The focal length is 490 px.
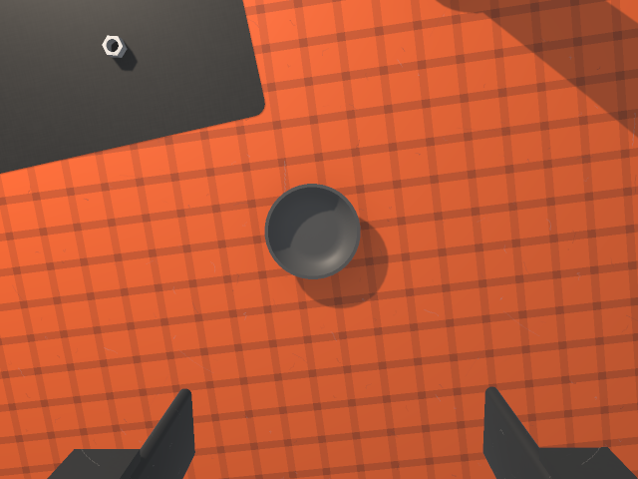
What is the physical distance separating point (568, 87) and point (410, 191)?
6.30 inches

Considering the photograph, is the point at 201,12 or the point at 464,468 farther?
the point at 464,468

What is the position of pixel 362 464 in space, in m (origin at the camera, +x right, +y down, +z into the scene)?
(0.042, 0.216, 0.467)

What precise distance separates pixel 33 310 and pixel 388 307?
0.336 metres

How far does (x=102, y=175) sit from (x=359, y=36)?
26.2 cm

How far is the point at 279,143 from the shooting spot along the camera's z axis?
17.14 inches

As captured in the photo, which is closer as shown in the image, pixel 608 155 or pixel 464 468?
pixel 608 155

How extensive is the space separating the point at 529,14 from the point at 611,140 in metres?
0.129

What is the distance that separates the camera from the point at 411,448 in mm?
462

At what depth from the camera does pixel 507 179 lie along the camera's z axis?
1.401 feet

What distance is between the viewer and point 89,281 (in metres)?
0.462

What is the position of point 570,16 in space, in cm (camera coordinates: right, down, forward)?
(21.2, -18.8, 40.8)

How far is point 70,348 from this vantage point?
1.545ft

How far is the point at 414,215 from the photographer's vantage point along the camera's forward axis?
17.15 inches

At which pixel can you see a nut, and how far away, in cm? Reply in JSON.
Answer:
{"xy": [109, 43], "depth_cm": 42.9}

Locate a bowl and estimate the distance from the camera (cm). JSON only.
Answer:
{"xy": [312, 231], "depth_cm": 43.9}

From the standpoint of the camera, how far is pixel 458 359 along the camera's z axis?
1.473 feet

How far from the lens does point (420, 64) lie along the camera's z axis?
1.378 ft
